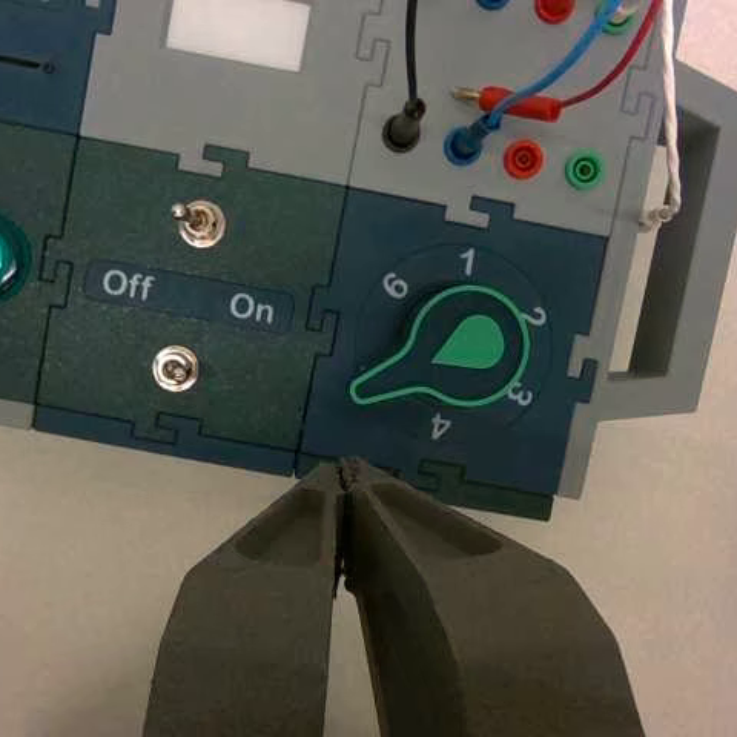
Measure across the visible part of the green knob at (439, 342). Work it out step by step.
True span ≈ 3.7 cm
Endpoints: (438, 399), (440, 293)
Span in pixels = √((440 − 438)² + (399 − 293)²) = 106 px
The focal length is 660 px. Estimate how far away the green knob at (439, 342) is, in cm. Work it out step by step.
Depth = focal length × true span / span in pixels = 660 × 3.7 / 106 = 23.0 cm
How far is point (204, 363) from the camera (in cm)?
23.7
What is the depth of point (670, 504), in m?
0.337
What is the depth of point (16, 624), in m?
0.337
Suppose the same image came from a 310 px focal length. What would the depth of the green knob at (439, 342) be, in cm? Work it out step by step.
Depth = focal length × true span / span in pixels = 310 × 3.7 / 106 = 10.8 cm
